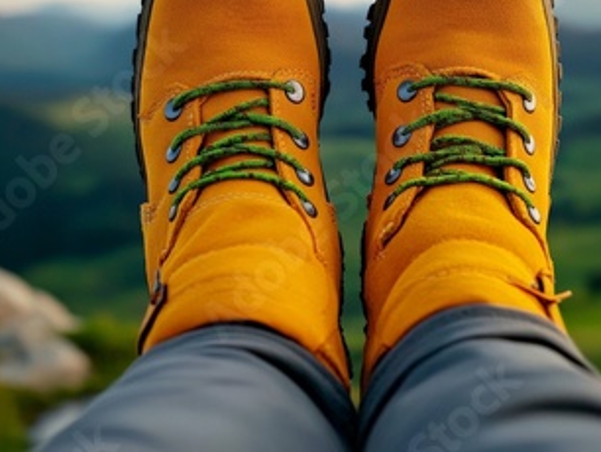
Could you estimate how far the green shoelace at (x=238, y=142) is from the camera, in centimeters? The z-distance from the camera to the green shoelace at (x=238, y=142) is 89.6 cm.
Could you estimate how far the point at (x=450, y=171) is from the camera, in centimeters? The z-distance from the camera to the point at (x=450, y=171) is 85.7 cm.
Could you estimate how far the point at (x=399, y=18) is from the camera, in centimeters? The z-distance from the camera to the point at (x=399, y=18) is 97.0 cm.
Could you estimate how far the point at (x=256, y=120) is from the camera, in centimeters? The z-distance from the camera to the point at (x=256, y=120) is 90.9 cm.
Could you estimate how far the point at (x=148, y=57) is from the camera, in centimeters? The z-distance from the camera to the point at (x=148, y=57) is 97.7 cm.
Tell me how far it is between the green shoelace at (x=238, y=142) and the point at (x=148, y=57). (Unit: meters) A straight line from the green shoelace at (x=238, y=142) to the point at (x=148, y=57) would be 0.114 m long.
